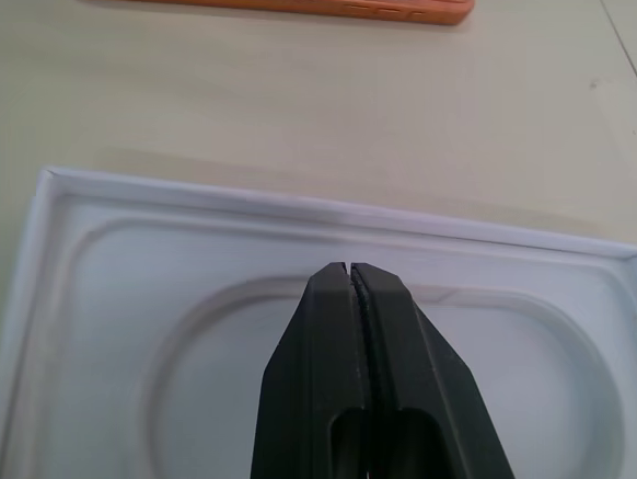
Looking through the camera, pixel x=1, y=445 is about 7.6 cm away.
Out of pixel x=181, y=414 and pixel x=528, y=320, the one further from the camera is pixel x=528, y=320.
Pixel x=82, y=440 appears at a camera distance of 8.1 cm.
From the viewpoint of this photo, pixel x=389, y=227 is 12.0 cm away.
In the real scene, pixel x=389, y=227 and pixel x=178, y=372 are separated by 6.5 cm, point to point.
